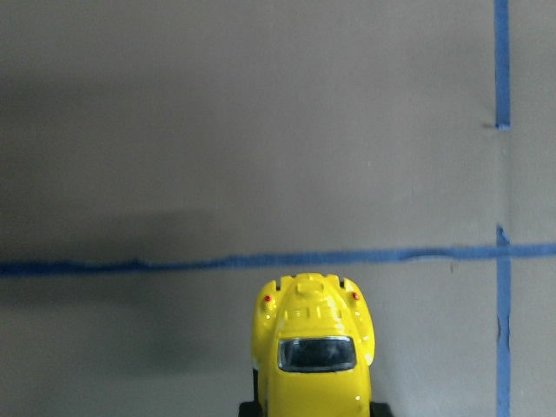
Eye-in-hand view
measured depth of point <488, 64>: 26.9 cm.
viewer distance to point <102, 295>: 26.4 cm.
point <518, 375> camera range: 28.2 cm.
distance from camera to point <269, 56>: 26.1 cm.
